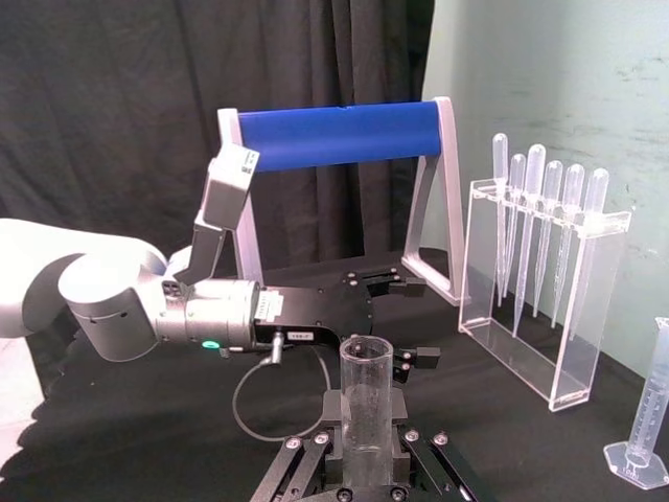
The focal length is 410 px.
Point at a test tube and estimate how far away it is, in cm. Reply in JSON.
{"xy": [359, 402], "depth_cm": 14.1}
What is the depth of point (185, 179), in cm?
111.8
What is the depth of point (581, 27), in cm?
73.7
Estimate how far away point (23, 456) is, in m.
0.372
